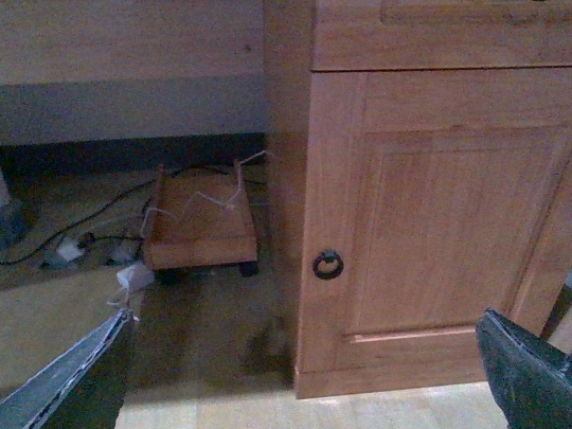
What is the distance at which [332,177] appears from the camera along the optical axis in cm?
49.8

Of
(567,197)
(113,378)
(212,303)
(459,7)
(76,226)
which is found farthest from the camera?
(76,226)

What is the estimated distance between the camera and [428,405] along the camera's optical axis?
27.69 inches

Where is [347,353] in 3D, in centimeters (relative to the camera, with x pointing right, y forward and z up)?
(9.1, 61.5, -20.4)

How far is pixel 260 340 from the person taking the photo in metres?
0.82

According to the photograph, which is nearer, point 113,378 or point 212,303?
point 113,378

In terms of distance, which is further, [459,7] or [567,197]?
[567,197]

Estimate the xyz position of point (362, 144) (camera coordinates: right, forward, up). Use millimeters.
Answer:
(86, 482, 78)

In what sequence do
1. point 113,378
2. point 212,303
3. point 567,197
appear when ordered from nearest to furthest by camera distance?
point 113,378 < point 567,197 < point 212,303

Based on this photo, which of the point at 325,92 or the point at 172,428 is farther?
the point at 172,428

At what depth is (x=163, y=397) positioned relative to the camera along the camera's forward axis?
700mm

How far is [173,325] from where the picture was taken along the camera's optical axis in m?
0.86

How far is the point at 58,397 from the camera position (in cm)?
6.8

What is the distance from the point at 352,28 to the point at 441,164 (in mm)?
195

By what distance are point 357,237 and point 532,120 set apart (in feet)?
0.79

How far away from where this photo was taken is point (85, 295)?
1.01 meters

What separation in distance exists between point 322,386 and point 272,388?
0.430ft

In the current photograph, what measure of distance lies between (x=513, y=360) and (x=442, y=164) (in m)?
0.45

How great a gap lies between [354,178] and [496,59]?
0.19 m

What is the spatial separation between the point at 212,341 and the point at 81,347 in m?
0.78

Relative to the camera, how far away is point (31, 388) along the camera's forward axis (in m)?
0.07

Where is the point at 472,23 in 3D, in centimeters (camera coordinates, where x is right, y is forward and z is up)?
(18.6, 43.2, 19.0)

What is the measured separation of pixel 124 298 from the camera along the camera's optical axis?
98.0 centimetres
